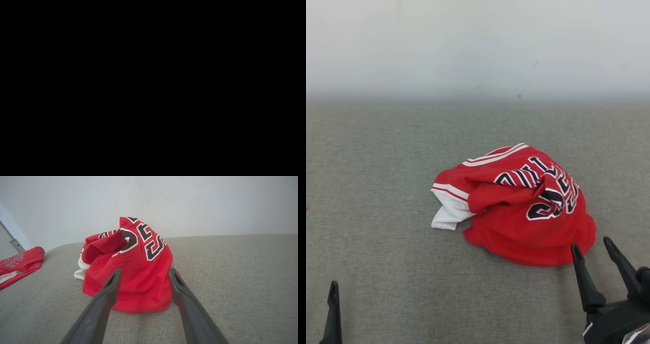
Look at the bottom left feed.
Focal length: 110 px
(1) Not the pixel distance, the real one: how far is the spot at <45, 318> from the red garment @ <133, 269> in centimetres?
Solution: 19.4 centimeters
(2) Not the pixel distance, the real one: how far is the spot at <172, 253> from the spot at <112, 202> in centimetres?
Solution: 43.0 centimeters
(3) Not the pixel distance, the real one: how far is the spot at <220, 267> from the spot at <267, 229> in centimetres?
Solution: 40.0 centimeters
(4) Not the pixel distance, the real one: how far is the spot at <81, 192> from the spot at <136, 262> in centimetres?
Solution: 61.6 centimeters
